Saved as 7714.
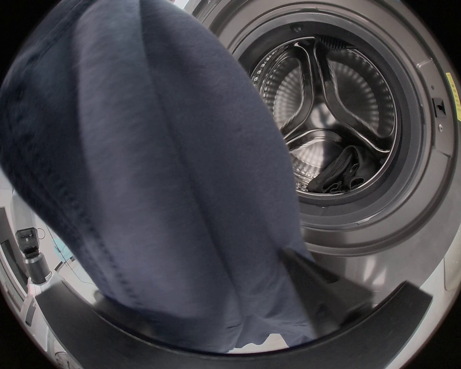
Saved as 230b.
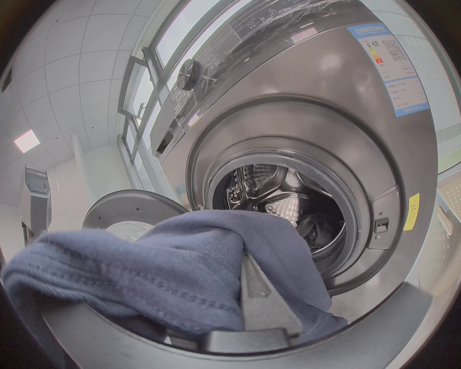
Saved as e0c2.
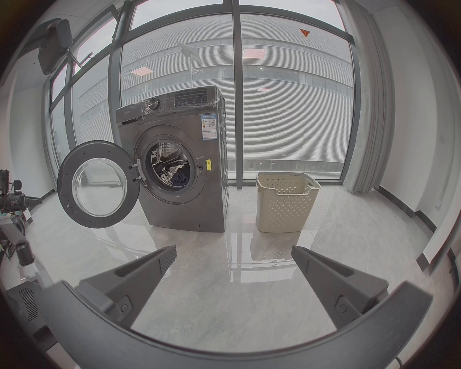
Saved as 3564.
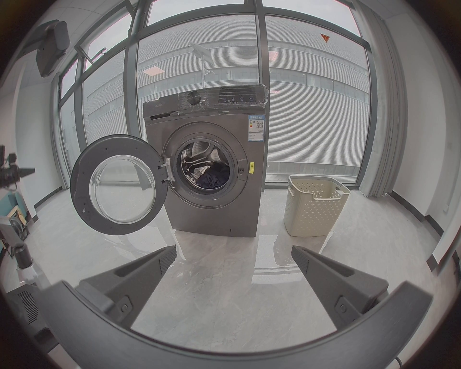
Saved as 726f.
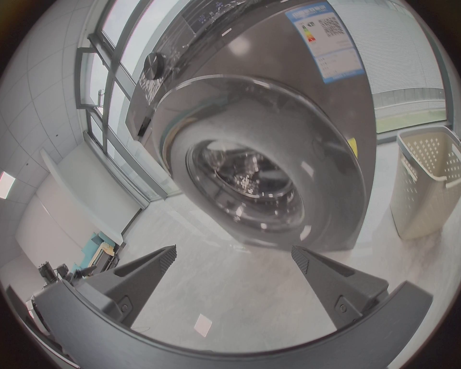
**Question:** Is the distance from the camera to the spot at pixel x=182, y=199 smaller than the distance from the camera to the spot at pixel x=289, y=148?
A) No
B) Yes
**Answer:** A

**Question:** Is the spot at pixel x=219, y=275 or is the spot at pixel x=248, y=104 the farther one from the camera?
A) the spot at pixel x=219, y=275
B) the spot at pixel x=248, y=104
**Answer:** A

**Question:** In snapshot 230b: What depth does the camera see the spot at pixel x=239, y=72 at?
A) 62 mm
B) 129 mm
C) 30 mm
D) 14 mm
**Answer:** B

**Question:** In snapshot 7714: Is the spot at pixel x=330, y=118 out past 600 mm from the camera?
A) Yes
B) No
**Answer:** B

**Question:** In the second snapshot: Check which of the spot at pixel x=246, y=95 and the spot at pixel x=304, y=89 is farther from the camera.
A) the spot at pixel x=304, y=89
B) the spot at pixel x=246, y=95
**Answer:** B

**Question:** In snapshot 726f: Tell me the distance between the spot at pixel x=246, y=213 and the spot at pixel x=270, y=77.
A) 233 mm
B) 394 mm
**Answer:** B

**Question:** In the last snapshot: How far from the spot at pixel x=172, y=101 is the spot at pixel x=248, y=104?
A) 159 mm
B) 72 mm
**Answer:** A

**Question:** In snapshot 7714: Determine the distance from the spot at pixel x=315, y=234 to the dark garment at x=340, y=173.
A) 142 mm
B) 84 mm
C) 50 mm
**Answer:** A

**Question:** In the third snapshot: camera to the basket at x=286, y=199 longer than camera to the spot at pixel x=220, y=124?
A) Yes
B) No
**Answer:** A

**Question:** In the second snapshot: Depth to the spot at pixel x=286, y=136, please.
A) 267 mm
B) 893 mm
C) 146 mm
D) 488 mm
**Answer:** C

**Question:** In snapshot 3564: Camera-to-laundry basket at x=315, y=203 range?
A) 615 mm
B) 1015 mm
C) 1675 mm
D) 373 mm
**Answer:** A

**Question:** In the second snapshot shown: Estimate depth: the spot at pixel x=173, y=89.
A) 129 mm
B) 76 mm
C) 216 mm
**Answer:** C

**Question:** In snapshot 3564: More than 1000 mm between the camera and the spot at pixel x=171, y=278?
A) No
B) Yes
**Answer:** A

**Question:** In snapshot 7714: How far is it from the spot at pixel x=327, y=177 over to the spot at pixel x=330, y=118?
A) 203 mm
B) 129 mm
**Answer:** A

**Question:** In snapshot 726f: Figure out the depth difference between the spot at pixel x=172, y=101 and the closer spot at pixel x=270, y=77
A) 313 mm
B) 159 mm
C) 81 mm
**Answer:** C

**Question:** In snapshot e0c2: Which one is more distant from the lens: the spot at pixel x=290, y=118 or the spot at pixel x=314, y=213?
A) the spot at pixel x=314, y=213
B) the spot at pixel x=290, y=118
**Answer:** B

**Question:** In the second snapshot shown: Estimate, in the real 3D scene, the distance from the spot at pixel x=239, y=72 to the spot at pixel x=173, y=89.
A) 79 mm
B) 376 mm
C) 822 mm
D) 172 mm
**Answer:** D

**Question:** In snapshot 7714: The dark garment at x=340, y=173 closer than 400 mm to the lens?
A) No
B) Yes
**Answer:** B

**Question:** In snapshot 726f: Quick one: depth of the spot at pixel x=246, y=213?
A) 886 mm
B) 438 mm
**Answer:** B

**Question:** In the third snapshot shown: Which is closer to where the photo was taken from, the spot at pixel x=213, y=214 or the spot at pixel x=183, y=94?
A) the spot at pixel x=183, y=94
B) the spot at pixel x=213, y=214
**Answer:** A

